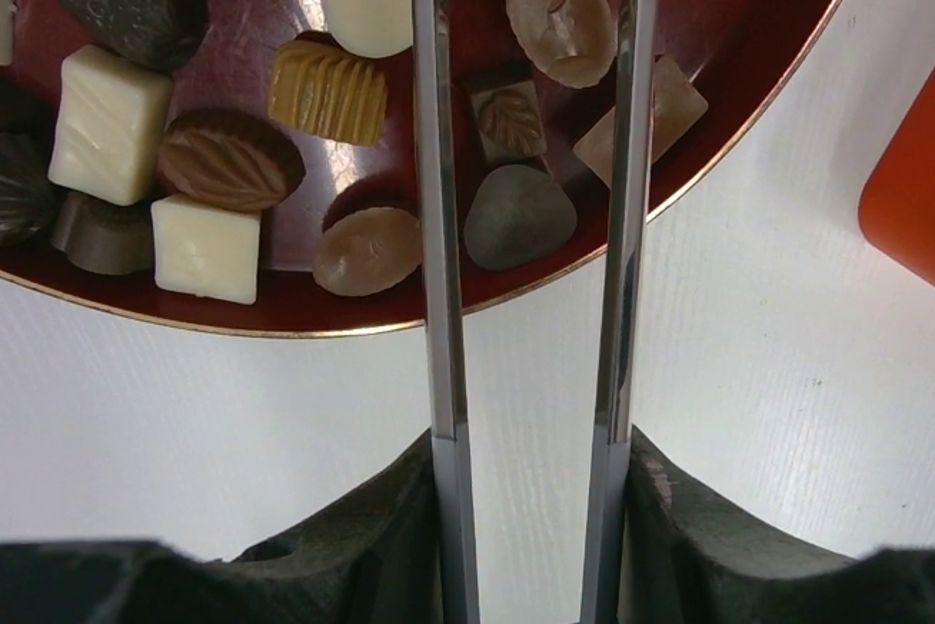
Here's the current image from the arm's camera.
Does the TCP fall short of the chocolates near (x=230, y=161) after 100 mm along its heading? no
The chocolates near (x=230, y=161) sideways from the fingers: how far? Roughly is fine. left 80 mm
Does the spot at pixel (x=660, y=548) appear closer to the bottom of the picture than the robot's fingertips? yes
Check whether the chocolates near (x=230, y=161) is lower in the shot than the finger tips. no
